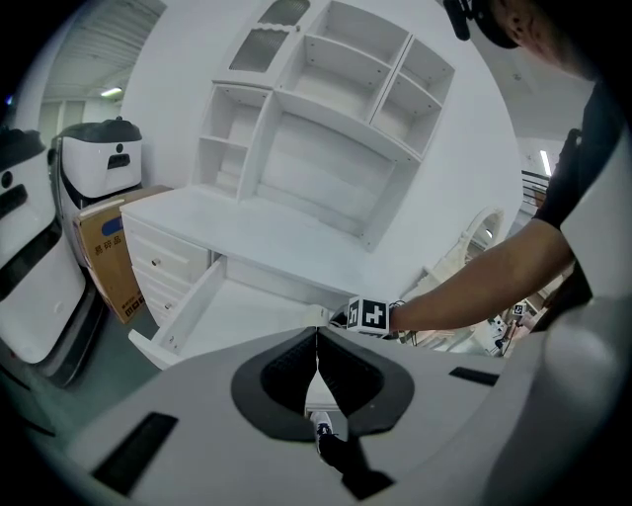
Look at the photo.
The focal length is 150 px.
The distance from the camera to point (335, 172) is 77.3 centimeters.
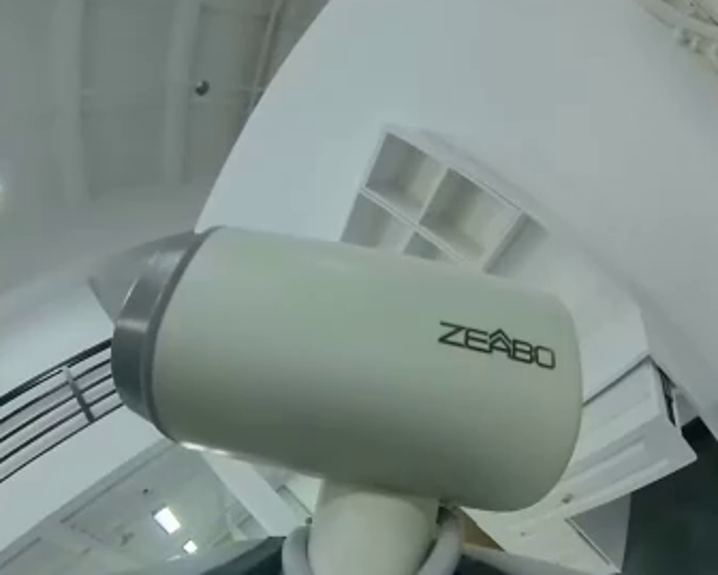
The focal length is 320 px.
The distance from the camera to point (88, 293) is 350.0 centimeters.
